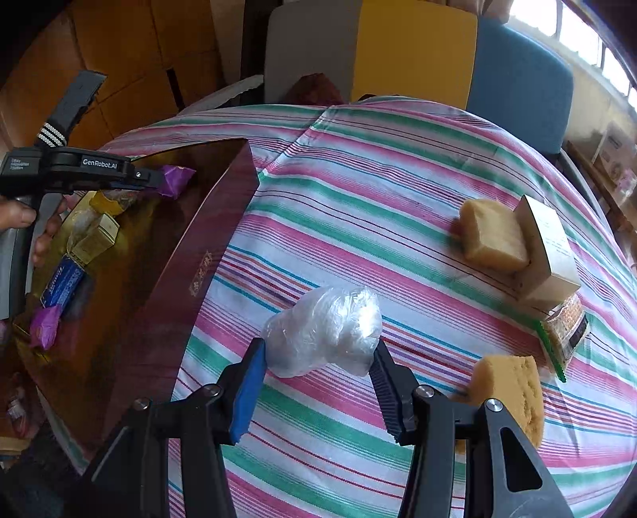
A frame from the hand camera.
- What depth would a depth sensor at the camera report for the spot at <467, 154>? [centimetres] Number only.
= 24.2
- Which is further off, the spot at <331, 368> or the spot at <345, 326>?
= spot at <331, 368>
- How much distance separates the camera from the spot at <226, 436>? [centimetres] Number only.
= 6.1
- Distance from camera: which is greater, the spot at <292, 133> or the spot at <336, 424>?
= spot at <292, 133>
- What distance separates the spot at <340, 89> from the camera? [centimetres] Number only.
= 65.4
